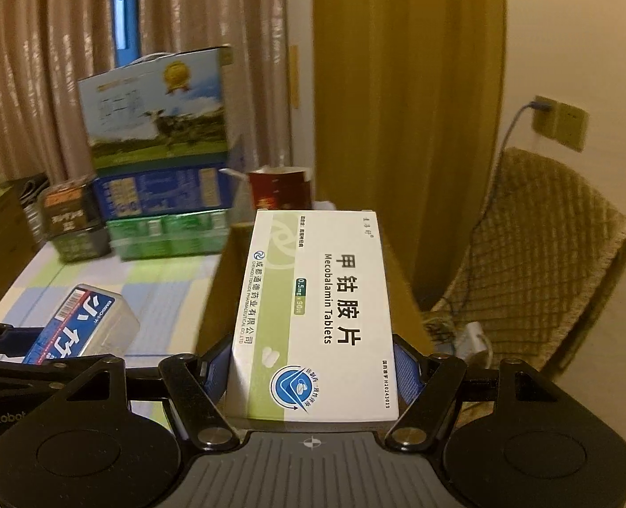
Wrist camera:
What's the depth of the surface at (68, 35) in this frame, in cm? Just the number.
101.7

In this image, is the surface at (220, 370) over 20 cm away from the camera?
no

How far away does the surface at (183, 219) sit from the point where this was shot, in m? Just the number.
0.593

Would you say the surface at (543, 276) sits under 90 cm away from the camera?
yes

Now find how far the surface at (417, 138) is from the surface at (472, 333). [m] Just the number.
0.485

